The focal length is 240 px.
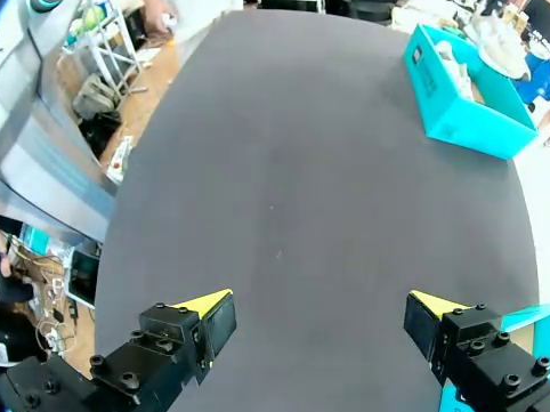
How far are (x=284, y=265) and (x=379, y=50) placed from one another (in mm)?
686

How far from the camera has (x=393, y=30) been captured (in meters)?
0.658

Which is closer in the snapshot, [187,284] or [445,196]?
[187,284]

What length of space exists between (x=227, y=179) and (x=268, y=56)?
38.8 cm

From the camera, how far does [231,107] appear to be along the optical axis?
490 millimetres

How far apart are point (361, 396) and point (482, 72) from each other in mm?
962

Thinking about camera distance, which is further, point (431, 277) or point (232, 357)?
point (431, 277)

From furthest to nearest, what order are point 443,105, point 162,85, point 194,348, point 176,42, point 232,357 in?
1. point 162,85
2. point 176,42
3. point 443,105
4. point 232,357
5. point 194,348

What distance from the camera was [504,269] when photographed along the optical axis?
1.046 feet

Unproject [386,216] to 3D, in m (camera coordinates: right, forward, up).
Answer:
(0.190, 0.382, -0.018)

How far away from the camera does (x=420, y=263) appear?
34.6 centimetres

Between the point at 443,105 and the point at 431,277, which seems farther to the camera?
the point at 443,105

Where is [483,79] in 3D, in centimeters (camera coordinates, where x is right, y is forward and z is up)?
(65.7, 48.2, 43.5)

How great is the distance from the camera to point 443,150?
1.422 ft

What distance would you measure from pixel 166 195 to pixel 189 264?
0.137m

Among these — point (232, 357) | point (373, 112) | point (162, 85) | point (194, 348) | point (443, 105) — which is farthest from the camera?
point (162, 85)

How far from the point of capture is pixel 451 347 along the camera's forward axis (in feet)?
0.178

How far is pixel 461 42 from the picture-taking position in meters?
0.443

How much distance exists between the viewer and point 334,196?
0.400m

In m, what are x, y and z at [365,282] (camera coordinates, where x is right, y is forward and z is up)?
(0.138, 0.342, -0.121)

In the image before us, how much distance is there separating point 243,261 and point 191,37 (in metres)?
0.882

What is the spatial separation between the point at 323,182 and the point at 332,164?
1.60 inches

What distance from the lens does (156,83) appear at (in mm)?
1673
